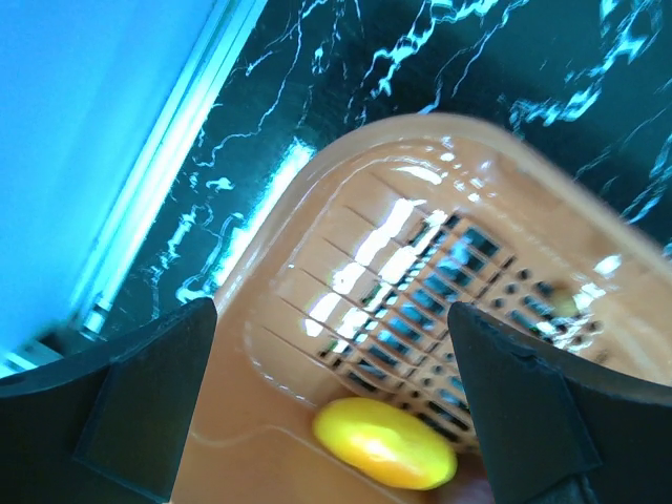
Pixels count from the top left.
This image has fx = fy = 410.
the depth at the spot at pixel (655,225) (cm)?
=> 32.9
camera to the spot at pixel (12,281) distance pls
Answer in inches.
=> 12.5
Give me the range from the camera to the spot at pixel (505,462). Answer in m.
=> 0.101
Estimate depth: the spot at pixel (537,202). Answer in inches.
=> 12.4
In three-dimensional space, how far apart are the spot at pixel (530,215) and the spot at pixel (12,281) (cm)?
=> 40.9
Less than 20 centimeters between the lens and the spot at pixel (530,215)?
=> nope
